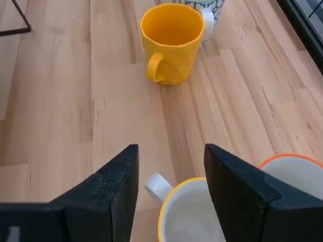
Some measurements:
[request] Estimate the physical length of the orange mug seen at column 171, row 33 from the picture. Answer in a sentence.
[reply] Measured along its longest side, the orange mug seen at column 171, row 33 is about 12.3 cm.
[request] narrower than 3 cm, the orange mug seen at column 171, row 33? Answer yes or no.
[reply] no
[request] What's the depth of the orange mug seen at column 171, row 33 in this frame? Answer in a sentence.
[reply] The distance from the camera to the orange mug seen at column 171, row 33 is 37.6 cm.
